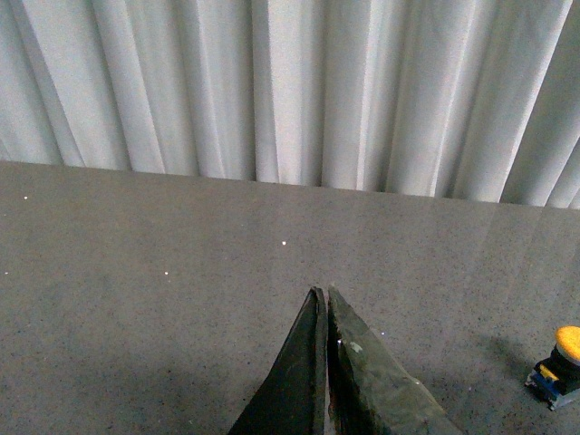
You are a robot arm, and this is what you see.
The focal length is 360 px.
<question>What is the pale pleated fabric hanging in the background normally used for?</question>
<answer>It is a curtain, normally used to cover a window or screen off an area.</answer>
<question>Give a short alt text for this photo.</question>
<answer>Gripper over a dark speckled surface, yellow-topped object at right</answer>
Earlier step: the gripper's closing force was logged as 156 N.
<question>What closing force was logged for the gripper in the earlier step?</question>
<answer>The gripper's closing force was logged as 156 N.</answer>
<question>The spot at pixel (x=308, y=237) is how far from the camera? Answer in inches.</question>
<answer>About 22.4 in</answer>
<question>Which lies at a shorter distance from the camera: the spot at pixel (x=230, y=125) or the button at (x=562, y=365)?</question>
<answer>The button at (x=562, y=365)</answer>
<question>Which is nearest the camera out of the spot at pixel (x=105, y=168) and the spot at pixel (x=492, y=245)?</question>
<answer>The spot at pixel (x=492, y=245)</answer>
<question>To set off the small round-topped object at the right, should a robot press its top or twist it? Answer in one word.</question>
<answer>Press</answer>
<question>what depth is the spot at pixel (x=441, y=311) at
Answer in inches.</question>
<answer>About 16.9 in</answer>
